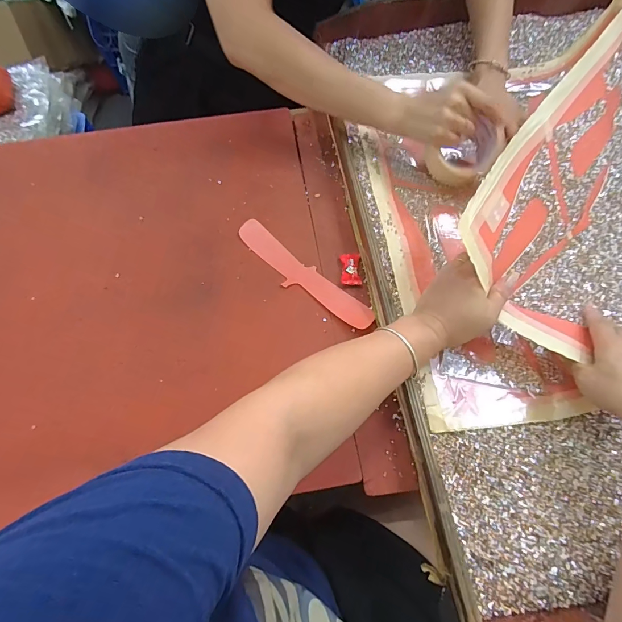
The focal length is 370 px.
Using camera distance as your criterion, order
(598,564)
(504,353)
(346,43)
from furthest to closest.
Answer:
(346,43), (504,353), (598,564)

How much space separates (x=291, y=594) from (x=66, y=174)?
0.615m

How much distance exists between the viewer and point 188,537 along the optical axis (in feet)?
0.563

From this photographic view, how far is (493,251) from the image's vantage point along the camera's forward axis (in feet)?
1.257

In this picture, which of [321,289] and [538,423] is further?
[321,289]

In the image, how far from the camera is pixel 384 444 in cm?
41.0

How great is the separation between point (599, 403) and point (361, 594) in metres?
0.344

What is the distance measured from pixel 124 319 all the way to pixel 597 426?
565mm

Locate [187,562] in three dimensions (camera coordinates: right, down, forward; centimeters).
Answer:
(-5.5, 11.1, 16.4)

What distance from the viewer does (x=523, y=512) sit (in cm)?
36.5

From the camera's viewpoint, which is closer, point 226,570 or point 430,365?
point 226,570

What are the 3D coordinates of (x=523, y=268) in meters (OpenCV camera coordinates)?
(0.245, -0.049, 0.426)

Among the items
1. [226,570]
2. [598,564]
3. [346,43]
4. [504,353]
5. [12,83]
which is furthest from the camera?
[12,83]

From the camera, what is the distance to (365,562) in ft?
1.521

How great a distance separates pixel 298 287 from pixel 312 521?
0.986ft

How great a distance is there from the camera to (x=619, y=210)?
1.720 feet

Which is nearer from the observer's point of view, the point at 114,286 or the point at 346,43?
the point at 114,286

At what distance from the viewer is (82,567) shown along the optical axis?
0.425 ft

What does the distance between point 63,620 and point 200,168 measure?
1.876 ft

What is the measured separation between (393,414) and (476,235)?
8.34 inches

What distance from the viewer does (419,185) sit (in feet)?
1.790

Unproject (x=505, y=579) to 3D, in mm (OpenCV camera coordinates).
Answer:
(180, 248, 342)

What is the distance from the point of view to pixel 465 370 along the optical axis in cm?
42.7
